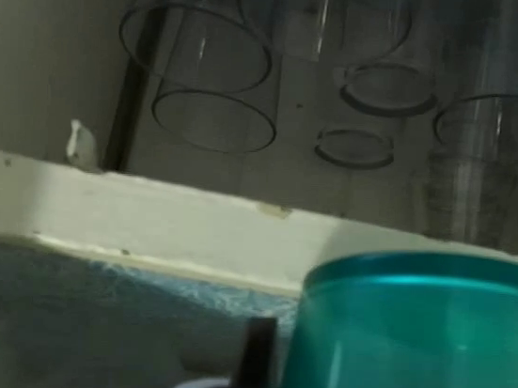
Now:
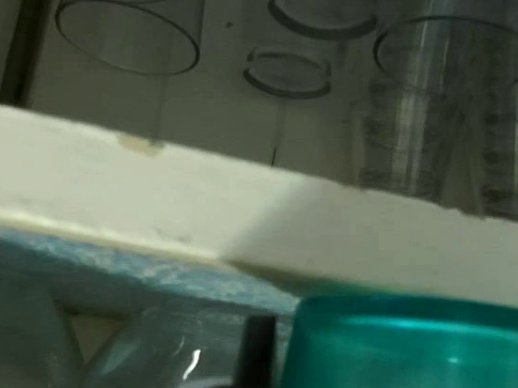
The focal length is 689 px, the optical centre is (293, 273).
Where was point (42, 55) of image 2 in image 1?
[137, 139]
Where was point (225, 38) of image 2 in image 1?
[297, 119]
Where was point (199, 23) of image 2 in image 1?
[276, 106]
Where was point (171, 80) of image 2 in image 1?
[249, 156]
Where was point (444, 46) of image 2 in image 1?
[496, 119]
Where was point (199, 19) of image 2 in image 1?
[276, 103]
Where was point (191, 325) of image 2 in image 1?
hidden
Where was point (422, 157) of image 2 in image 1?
[479, 218]
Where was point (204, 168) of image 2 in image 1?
[322, 227]
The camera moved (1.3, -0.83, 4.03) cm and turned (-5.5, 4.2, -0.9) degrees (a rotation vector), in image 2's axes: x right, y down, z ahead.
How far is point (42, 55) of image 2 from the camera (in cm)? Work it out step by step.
In image 1: (137, 139)
Lens distortion: small
Without the rotation = (137, 139) rotated by (5.5, -4.2, 0.9) degrees = (81, 62)
Disparity in x = 81 - 42 = 39 px
Pixels from centre = 81 - 293 = -212 px
Depth = (focal length * move right - pixels from centre * move ahead) / disparity = (689 * 1.3 - (-212) * 4.03) / 39 = (895.7 - (-854.36)) / 39 = 1750.06 / 39 = 44.9 cm
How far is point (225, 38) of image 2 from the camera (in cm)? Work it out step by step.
In image 1: (297, 119)
Lens distortion: small
Without the rotation = (297, 119) rotated by (5.5, -4.2, 0.9) degrees = (249, 47)
Disparity in x = 249 - 225 = 24 px
Pixels from centre = 249 - 293 = -44 px
Depth = (focal length * move right - pixels from centre * move ahead) / disparity = (689 * 1.3 - (-44) * 4.03) / 24 = (895.7 - (-177.32)) / 24 = 1073.02 / 24 = 44.7 cm
